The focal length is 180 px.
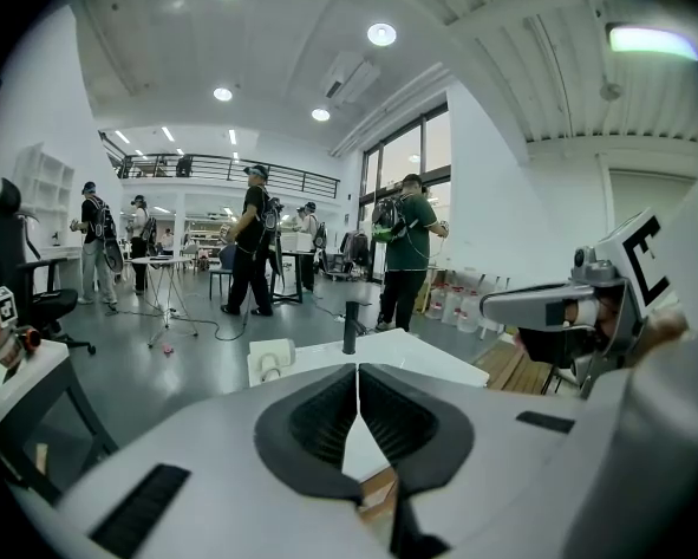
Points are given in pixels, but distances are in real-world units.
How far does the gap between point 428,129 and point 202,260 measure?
6.574 meters

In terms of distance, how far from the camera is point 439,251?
2.863 metres

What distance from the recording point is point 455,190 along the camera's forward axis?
8.257ft

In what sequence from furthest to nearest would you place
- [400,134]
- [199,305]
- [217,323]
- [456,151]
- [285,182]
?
[285,182], [400,134], [456,151], [199,305], [217,323]

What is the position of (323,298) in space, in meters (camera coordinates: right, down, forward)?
(-0.425, 0.309, 2.882)

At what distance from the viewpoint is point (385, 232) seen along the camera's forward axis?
4.938ft

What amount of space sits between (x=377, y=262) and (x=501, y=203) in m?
3.250

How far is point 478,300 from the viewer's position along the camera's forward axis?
72.04 inches

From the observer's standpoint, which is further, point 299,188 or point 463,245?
point 299,188

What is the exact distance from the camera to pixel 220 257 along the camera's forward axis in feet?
7.885

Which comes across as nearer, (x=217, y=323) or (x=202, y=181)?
(x=217, y=323)

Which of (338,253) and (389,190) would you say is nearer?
(389,190)

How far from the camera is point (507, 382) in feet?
3.391

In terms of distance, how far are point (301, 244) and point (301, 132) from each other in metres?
5.259

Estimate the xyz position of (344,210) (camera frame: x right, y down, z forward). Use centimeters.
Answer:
(-16.8, -232.3, 580.9)

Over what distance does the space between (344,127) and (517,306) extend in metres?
6.828

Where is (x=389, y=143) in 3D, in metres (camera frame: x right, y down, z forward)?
(1.138, -3.957, 4.366)

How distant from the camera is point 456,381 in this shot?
422mm

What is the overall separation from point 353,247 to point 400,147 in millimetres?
3035

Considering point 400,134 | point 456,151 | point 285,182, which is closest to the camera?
point 456,151

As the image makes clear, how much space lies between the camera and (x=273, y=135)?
4796 mm

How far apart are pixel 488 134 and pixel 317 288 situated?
13.193ft

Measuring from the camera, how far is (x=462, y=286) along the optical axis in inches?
89.47
